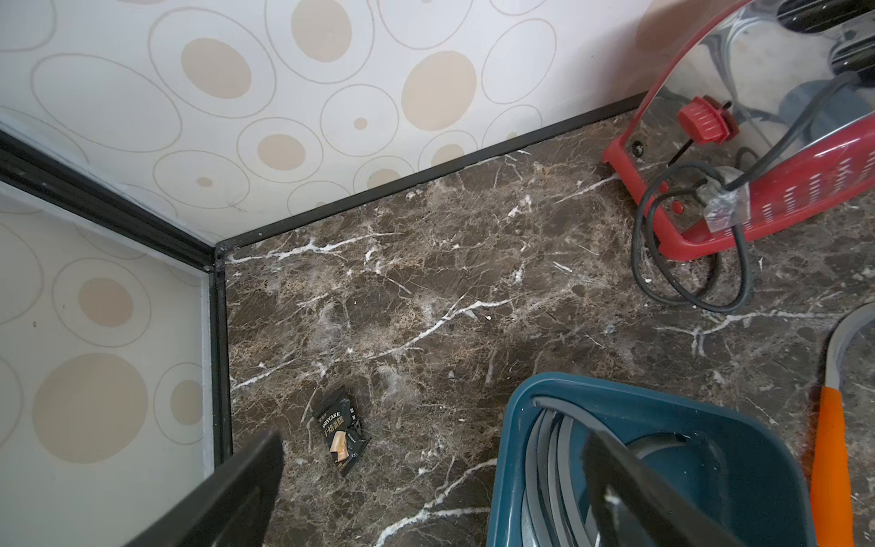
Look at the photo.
**What's the depth to the small black snack packet? No need to be exact.**
about 36 cm

**How far should you strafe to line up with the small black snack packet? No need to be exact.**
left by 11 cm

